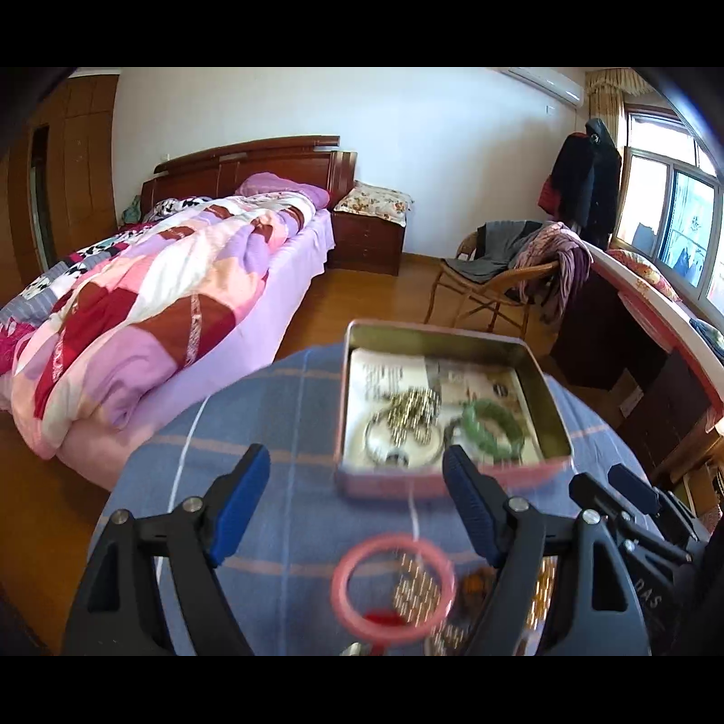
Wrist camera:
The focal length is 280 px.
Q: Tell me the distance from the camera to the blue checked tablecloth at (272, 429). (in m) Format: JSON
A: {"result_m": 0.223}
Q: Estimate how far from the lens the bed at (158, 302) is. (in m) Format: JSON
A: {"result_m": 0.535}
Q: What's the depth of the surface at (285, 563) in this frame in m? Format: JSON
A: {"result_m": 0.150}
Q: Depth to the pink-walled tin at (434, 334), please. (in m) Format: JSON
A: {"result_m": 0.271}
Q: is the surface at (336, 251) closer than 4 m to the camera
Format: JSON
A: {"result": true}
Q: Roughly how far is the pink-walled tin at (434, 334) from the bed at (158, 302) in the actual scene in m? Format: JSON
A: {"result_m": 0.631}
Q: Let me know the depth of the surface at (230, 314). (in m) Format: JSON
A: {"result_m": 0.551}
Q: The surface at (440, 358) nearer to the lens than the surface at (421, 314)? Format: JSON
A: {"result": true}
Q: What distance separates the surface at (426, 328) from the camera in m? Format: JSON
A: {"result_m": 0.268}
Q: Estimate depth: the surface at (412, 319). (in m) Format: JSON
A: {"result_m": 1.548}
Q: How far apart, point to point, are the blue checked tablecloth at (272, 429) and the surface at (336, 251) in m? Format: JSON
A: {"result_m": 1.918}
